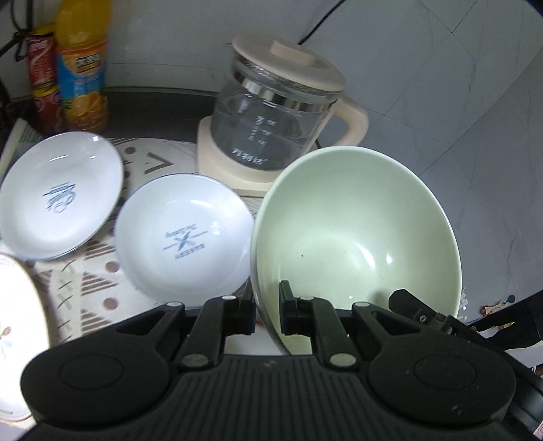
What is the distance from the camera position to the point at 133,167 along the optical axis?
316 millimetres

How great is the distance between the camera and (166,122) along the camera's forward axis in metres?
0.375

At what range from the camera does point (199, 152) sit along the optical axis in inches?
13.95

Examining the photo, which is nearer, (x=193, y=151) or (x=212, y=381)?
(x=212, y=381)

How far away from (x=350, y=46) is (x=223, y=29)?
225 mm

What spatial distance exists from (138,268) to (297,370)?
0.256m

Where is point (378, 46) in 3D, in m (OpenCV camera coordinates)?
(0.206, -0.337, 0.349)

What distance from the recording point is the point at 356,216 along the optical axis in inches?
7.68

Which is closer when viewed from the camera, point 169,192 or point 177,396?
point 177,396

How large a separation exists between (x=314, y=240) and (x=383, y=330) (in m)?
0.129

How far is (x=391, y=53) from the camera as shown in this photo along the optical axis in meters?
0.360

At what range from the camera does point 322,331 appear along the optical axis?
75mm

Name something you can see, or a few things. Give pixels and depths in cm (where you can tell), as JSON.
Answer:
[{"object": "cream plate", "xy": [13, 339]}, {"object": "green bowl", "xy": [356, 237], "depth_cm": 20.4}]

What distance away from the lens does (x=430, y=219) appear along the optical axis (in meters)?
0.169

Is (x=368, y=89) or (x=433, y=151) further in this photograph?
(x=433, y=151)

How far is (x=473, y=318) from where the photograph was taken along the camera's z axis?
22.20 inches

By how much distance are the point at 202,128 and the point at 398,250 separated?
0.336 metres

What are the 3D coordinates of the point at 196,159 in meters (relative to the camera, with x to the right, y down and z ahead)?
(-0.109, -0.102, 0.363)
